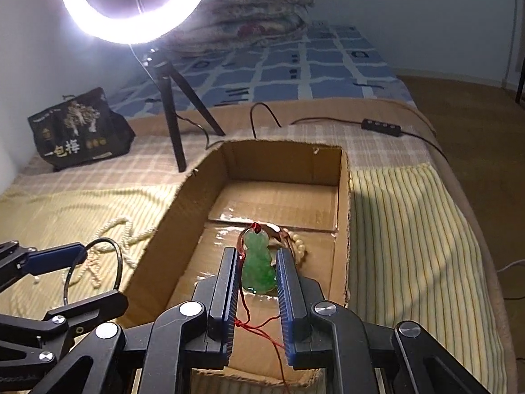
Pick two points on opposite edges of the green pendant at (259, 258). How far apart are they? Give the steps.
Physical span ~ 2.8 cm
Edges: (259, 232), (259, 293)
Span in the image = 293 - 232 = 61 px
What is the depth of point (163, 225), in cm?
26.5
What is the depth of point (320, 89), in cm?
62.6
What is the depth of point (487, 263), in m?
0.233
